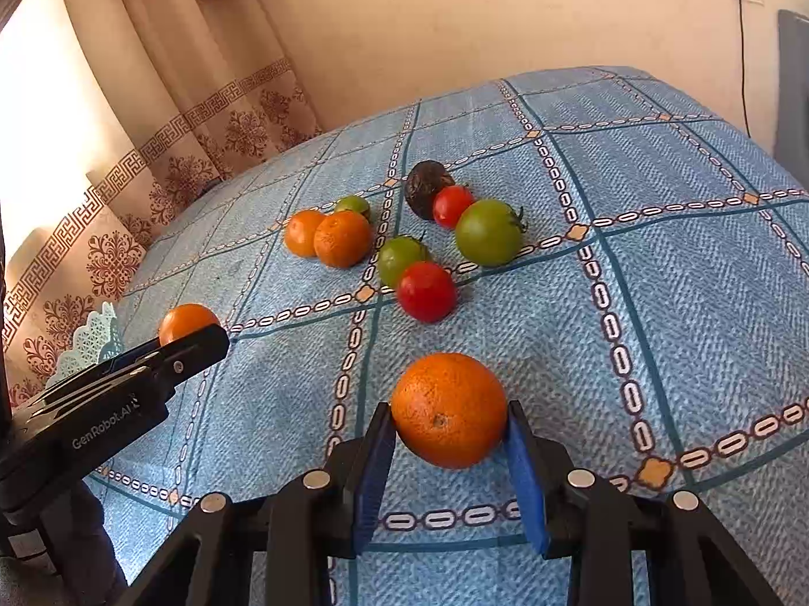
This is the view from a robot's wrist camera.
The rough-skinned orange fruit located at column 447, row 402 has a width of 3.7 centimeters.
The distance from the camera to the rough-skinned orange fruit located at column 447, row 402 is 10.5 centimeters.
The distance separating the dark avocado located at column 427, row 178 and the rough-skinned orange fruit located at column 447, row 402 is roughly 15.8 centimeters.
